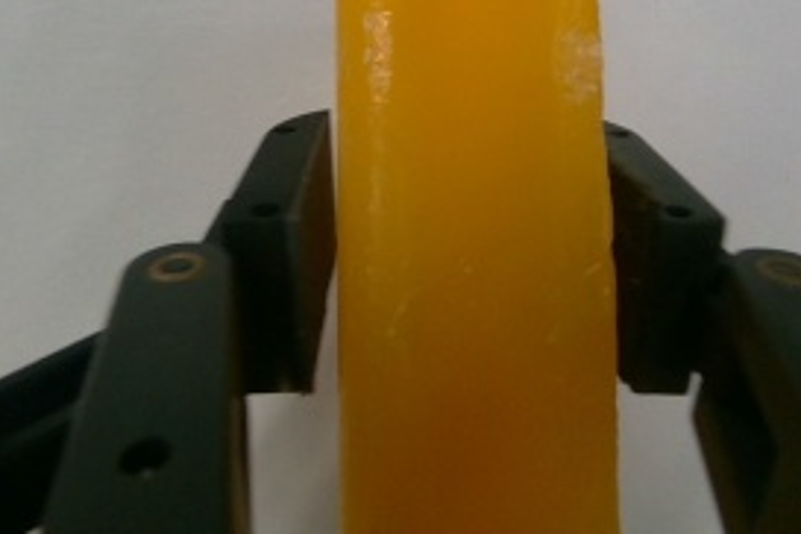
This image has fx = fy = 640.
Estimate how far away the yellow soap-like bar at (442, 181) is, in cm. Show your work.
Physical size ≈ 2.7 cm
Edges: (338, 183), (605, 180)
Size in pixels = √((605 - 338)² + (183 - 180)²) = 267 px
Distance = focal length · physical size / size in pixels = 640 · 2.7 / 267 = 6.5 cm
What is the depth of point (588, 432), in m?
0.064
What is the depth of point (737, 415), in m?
0.072
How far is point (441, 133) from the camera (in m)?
0.064
